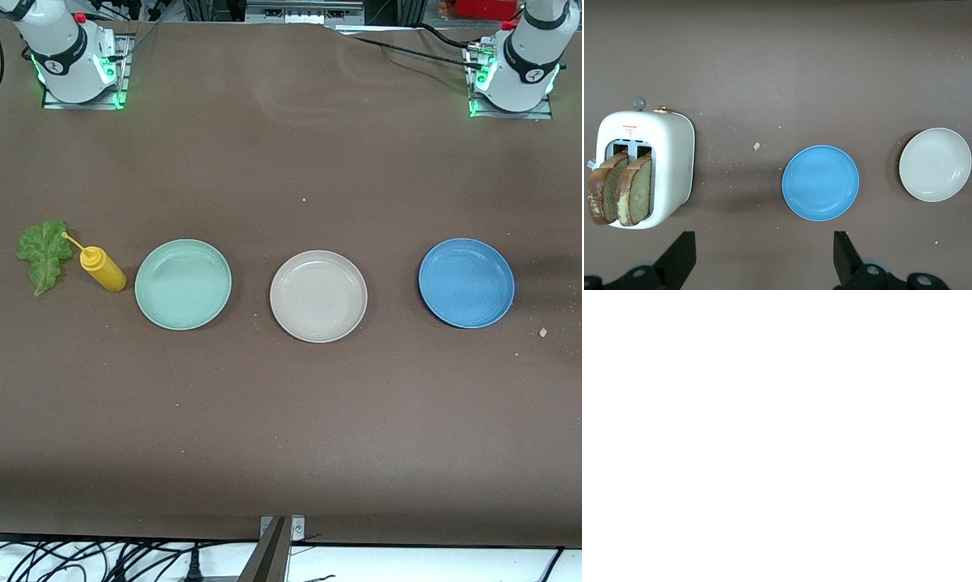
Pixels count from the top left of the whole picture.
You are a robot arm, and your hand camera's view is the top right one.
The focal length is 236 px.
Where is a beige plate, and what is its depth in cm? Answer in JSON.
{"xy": [934, 163], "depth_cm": 62.3}
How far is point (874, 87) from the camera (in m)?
0.60
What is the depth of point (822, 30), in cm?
57.2
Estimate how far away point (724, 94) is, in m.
0.57
